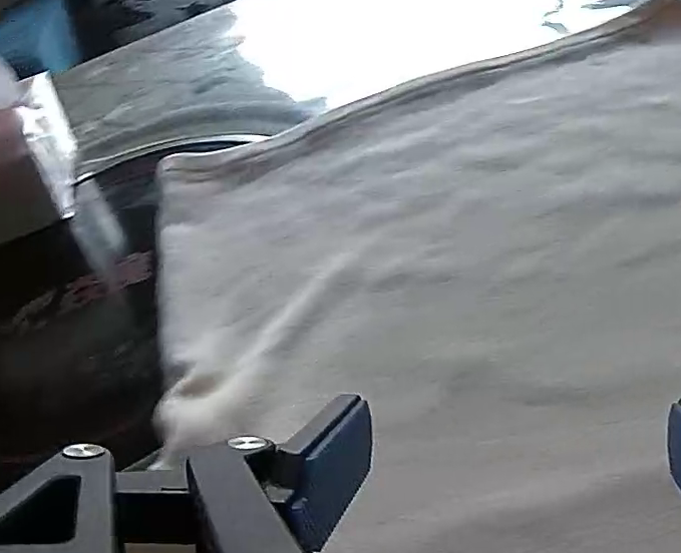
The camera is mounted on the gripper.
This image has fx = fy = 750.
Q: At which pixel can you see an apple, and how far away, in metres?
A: Apple not visible
Q: Give the pixel coordinates of the cream shirt.
A: x=568, y=248
Q: What's the distance to the spot at pixel x=225, y=189 from the camera position? Use metres. Leave out the unit.
A: 0.343
Q: am i right that the spot at pixel x=227, y=552 is further from camera than the spot at pixel x=256, y=249
Write 1 for yes and 0 for no.
A: 0
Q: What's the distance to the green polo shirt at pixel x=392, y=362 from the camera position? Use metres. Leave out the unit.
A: No green polo shirt visible
